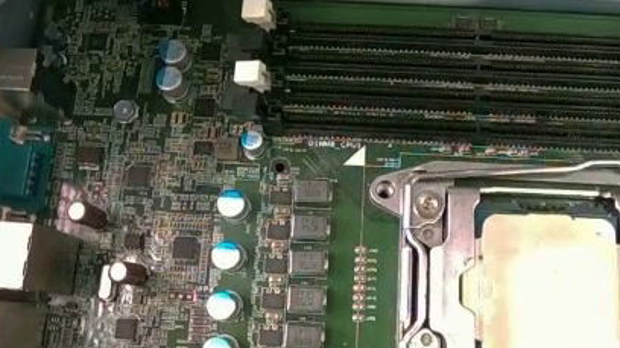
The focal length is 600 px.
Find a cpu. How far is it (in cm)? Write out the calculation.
Pixel: (547, 286)
Opposite edges: (461, 294), (619, 294)
Size in the image = 619 - 461 = 158 px
Actual size ≈ 4.4 cm
Depth = focal length * actual size / size in the image = 600 * 4.4 / 158 = 16.7 cm
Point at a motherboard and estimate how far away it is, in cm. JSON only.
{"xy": [170, 263], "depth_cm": 17.9}
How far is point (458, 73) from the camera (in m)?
0.188
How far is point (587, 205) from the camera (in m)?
0.178
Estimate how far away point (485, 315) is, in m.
0.168
